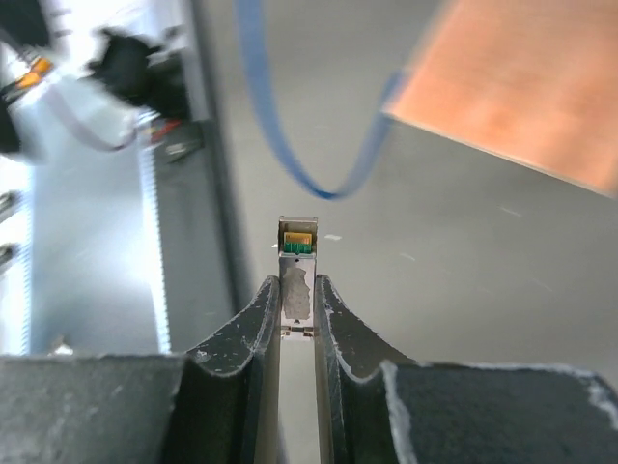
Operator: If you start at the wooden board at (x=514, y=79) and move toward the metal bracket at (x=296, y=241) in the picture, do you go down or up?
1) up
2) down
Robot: 2
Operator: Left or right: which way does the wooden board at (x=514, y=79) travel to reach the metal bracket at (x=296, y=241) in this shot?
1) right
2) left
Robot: 2
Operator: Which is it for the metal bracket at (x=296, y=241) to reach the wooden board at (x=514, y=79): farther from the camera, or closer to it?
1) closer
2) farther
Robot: 2
